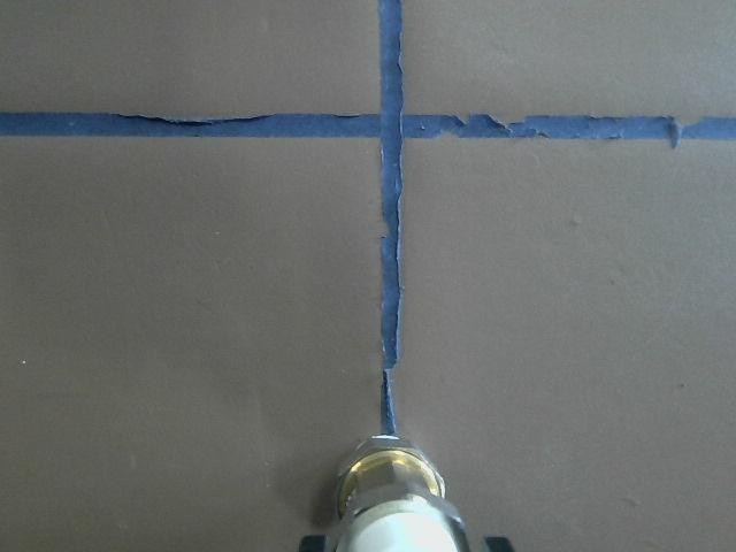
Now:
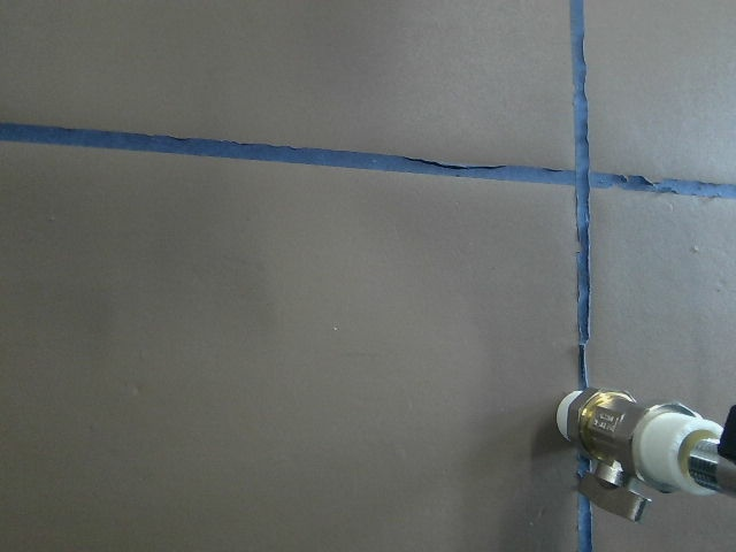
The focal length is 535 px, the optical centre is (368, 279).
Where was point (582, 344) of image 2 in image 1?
[387, 370]
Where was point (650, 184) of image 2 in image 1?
[502, 126]
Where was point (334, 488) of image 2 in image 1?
out of view
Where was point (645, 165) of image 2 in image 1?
[496, 97]
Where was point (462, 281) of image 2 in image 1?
[206, 287]
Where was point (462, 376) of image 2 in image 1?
[208, 419]
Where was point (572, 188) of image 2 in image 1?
[374, 141]
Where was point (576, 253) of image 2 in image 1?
[380, 239]
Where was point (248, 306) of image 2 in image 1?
out of view
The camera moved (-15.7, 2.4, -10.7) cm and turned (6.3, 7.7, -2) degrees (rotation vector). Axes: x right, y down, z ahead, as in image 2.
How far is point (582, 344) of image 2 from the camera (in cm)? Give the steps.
Match in image 1: (387, 370)
Lens distortion: small
Corrected for the turn = (387, 370) rotated by (-6.3, -7.7, 2) degrees = (310, 432)
Disparity in x = 310 − 582 = -272 px
Pixels from centre = 310 − 368 = -58 px
Depth = (focal length × move right − pixels from centre × move ahead) ÷ disparity = (535 × (-15.7) − (-58) × (-10.7)) ÷ (-272) = (-8399.5 − 620.6) ÷ (-272) = -9020.1 ÷ (-272) = 33.2 cm
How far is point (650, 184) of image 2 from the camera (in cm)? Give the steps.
Match in image 1: (502, 126)
Lens distortion: small
Corrected for the turn = (502, 126) rotated by (-6.3, -7.7, 2) degrees = (429, 194)
Disparity in x = 429 − 650 = -221 px
Pixels from centre = 429 − 368 = 61 px
Depth = (focal length × move right − pixels from centre × move ahead) ÷ disparity = (535 × (-15.7) − 61 × (-10.7)) ÷ (-221) = (-8399.5 − (-652.7)) ÷ (-221) = -7746.8 ÷ (-221) = 35.1 cm
